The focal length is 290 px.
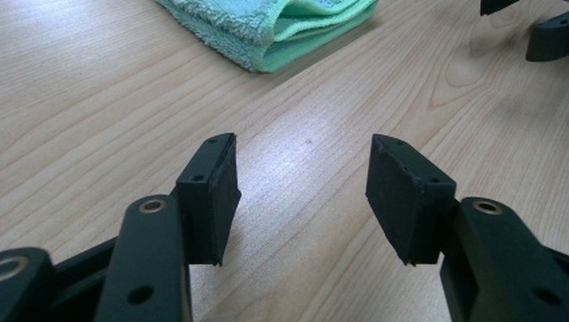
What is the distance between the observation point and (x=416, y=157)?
0.083 metres

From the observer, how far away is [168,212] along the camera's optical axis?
6.4cm

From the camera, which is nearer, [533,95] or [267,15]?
[267,15]

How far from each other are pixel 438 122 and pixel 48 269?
182 millimetres

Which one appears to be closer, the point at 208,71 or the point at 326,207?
the point at 326,207

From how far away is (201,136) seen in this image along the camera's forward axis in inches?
5.63

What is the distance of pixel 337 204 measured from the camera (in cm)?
13.3

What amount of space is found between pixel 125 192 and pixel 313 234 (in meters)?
0.082

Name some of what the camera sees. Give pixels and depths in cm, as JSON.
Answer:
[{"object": "towel", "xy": [269, 27], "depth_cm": 14.4}]

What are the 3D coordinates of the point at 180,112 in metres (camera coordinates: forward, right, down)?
(0.149, -0.053, -0.025)

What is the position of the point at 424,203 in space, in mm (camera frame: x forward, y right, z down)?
(72, 35, 10)

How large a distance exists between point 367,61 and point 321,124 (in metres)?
0.066

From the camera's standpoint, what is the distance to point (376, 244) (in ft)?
0.413

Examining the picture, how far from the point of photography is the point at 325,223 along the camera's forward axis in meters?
0.128

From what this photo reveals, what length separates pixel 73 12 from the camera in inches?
6.96

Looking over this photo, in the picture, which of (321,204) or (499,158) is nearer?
(321,204)

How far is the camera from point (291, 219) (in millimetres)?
127

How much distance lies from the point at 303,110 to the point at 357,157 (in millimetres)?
39
